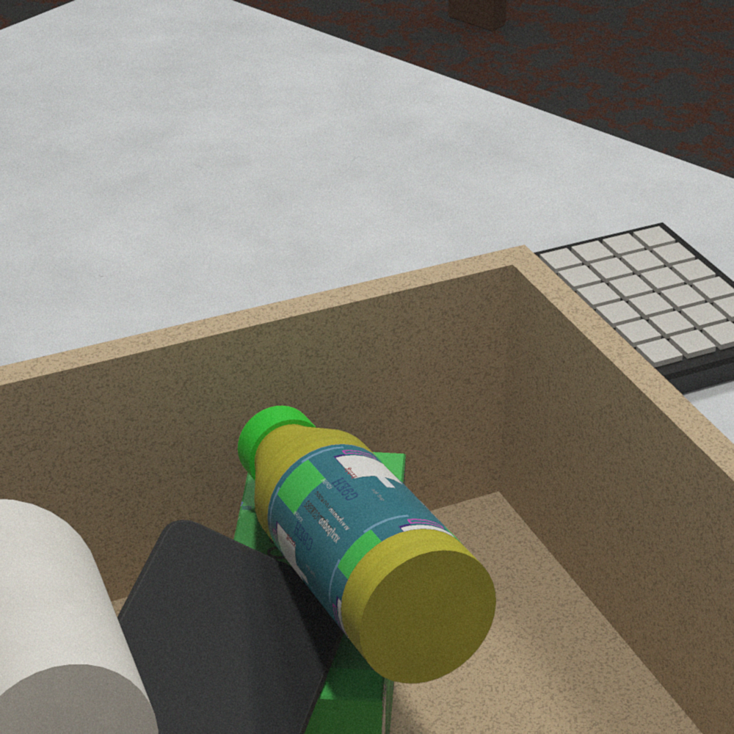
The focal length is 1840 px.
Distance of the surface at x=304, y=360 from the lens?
Approximately 729 millimeters
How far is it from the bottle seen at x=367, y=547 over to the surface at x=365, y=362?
Approximately 180 millimeters
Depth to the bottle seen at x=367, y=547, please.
Approximately 573 millimeters
